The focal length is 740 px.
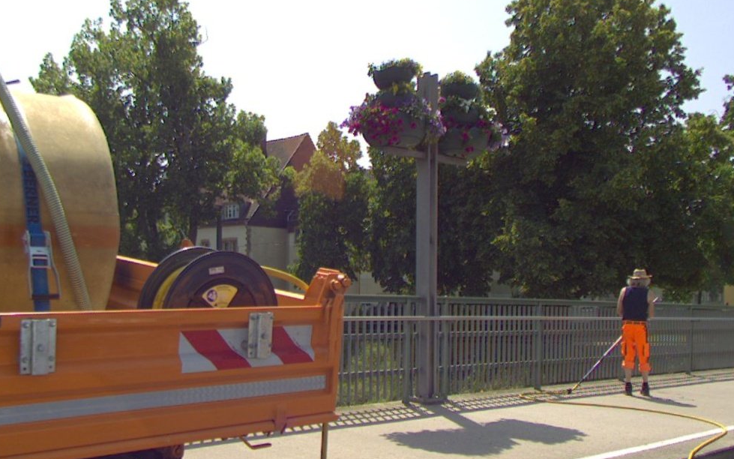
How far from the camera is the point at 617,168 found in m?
29.8

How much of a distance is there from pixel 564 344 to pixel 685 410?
2274 millimetres

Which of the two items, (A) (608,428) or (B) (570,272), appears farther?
(B) (570,272)

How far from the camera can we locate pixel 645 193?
104 ft

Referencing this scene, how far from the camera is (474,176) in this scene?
35.1 metres

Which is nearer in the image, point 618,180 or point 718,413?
point 718,413

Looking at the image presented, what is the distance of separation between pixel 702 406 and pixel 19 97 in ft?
31.7

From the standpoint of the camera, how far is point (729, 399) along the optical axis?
10.8 meters

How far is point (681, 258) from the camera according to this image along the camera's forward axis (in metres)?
30.9

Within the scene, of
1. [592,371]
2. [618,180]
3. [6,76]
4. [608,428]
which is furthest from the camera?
[618,180]

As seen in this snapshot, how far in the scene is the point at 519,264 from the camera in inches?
1150

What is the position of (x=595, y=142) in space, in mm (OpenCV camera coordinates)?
(9154, -3312, 32095)

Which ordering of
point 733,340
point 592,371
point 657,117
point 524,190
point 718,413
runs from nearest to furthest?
point 718,413, point 592,371, point 733,340, point 657,117, point 524,190

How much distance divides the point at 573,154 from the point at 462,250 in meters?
6.35

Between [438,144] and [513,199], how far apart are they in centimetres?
2351

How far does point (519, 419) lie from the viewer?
27.3 feet

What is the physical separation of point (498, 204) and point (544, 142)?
11.0 ft

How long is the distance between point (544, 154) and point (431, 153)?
22.6 meters

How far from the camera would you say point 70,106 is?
285 centimetres

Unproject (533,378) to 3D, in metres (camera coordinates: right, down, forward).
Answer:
(2.37, 2.08, 10.94)

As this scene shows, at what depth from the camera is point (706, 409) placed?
9803 millimetres

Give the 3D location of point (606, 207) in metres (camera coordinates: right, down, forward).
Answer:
(9.29, -0.75, 30.90)
